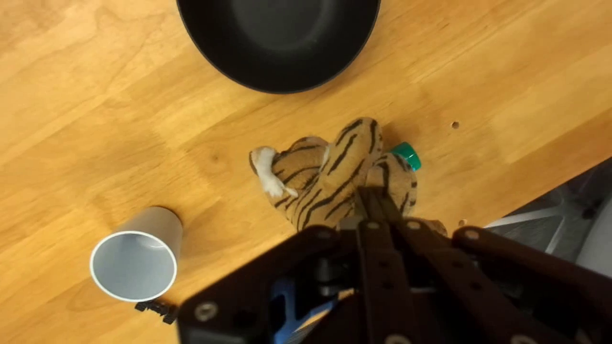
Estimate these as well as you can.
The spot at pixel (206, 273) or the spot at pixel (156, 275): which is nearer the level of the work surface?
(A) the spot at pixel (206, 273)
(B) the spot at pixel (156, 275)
A
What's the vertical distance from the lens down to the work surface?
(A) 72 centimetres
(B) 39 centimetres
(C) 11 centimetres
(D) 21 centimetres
B
